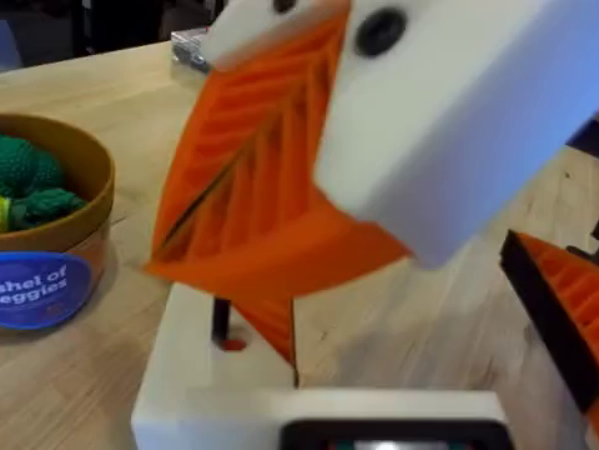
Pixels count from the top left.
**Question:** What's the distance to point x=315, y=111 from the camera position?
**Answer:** Approx. 0.112 m

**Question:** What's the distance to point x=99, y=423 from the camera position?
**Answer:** Approx. 0.267 m

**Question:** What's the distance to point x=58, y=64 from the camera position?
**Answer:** Approx. 0.629 m

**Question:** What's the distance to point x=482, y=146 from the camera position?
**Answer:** Approx. 0.084 m

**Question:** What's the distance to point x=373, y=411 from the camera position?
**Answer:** Approx. 0.062 m

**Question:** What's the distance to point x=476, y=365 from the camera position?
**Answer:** Approx. 0.374 m

